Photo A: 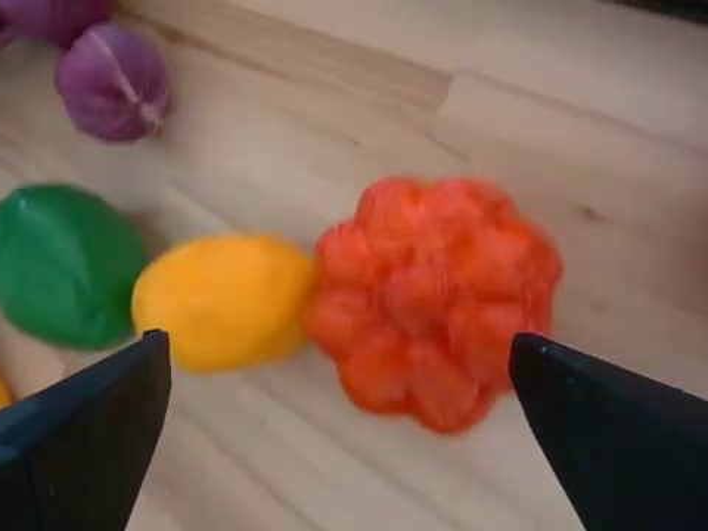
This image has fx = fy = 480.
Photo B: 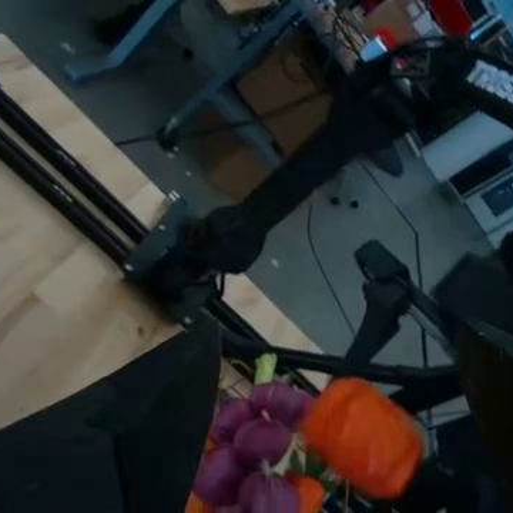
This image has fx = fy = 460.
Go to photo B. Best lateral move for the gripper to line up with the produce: right.
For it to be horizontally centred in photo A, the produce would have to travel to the right.
